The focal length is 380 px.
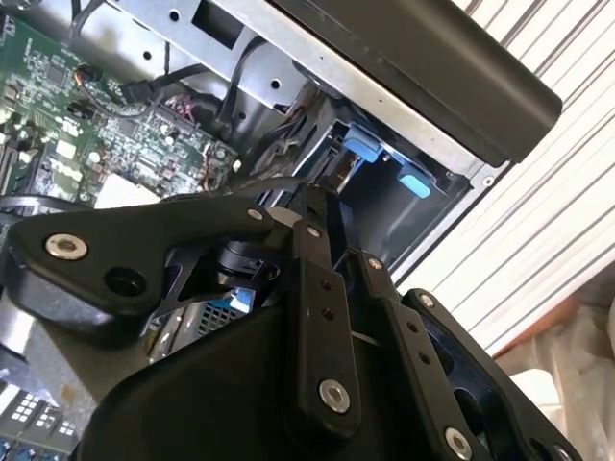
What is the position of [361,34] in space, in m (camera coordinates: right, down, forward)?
(0.020, -0.071, 0.137)

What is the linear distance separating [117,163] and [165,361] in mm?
292

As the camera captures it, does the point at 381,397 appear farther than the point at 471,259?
No

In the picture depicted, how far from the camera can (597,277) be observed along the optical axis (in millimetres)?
702

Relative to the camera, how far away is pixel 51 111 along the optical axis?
29.2 cm

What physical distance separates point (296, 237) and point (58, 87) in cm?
27.6

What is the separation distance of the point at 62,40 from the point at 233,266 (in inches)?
10.96

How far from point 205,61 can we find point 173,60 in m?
0.083

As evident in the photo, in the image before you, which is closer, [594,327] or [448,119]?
[448,119]

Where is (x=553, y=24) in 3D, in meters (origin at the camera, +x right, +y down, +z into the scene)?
(0.190, -0.158, 0.289)

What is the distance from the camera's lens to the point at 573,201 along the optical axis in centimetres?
36.0

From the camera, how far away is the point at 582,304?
733mm

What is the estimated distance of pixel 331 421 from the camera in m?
0.060

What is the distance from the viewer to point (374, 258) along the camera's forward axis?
0.127 m

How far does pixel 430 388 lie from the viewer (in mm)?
75

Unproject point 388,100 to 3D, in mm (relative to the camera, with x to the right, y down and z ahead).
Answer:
(33, -51, 150)

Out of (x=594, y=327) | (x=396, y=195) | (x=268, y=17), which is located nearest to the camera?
(x=268, y=17)

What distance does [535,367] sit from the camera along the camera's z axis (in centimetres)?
62.1

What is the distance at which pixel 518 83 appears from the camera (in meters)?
0.148

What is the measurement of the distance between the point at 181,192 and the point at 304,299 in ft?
0.889

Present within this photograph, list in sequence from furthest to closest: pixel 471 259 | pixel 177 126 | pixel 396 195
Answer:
pixel 471 259 → pixel 177 126 → pixel 396 195

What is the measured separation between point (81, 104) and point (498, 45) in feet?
0.943

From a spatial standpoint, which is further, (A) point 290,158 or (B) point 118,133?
(B) point 118,133
